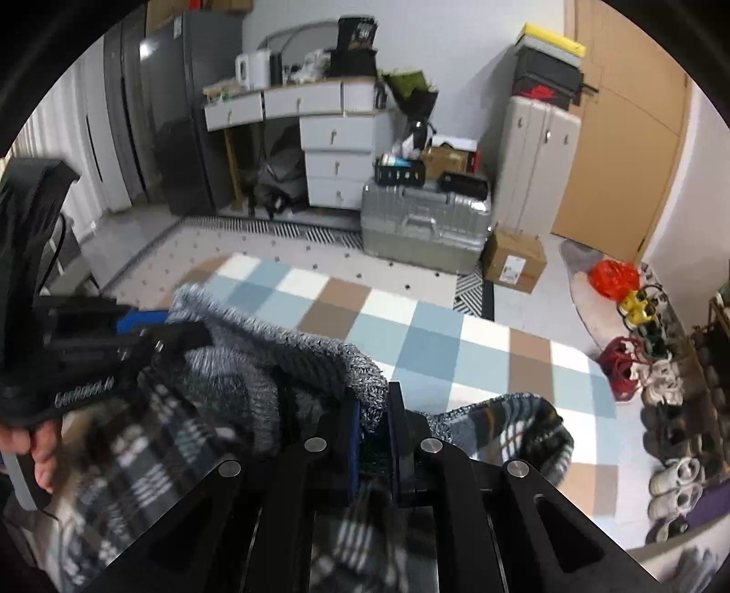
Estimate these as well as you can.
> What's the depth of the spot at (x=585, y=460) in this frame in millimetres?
202 mm
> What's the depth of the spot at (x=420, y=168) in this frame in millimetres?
828 mm
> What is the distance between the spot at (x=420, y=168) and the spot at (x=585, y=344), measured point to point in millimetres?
881 mm
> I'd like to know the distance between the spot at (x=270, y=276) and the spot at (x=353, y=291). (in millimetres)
126 mm
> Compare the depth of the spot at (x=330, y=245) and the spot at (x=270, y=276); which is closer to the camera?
the spot at (x=270, y=276)
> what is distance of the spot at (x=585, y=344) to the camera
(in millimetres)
856 mm
